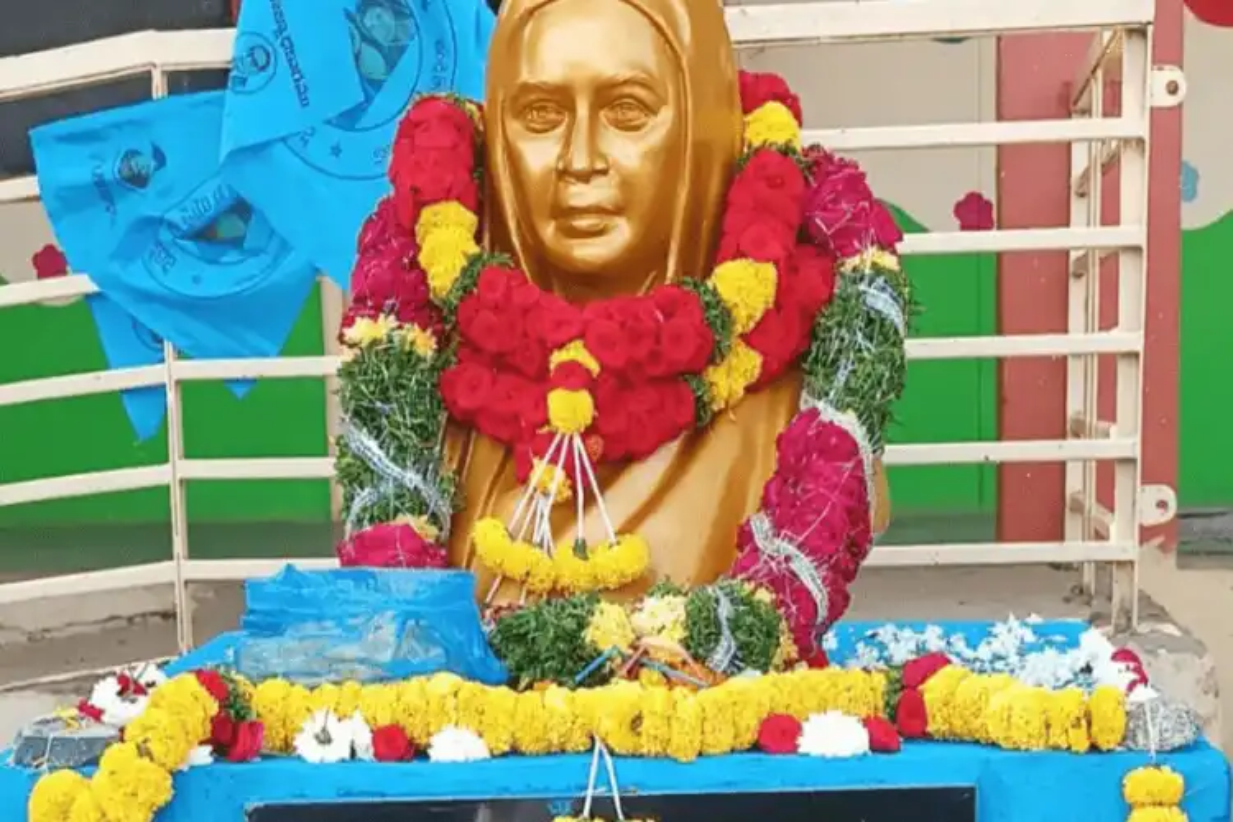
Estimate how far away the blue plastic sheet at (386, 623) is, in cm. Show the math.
Edges: (235, 656), (502, 664)
True size ≈ 20.6 cm
Size in pixels = √((502 - 235)² + (664 - 656)²) = 267 px
Focal length ≈ 4370 px
Distance from the camera = focal length · true size / size in pixels = 4370 · 20.6 / 267 = 337.2 cm
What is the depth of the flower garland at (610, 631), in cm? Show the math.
Edges: (493, 652), (785, 623)
True size ≈ 22.8 cm
Size in pixels = √((785 - 493)² + (652 - 623)²) = 293 px
Distance from the camera = focal length · true size / size in pixels = 4370 · 22.8 / 293 = 340.1 cm
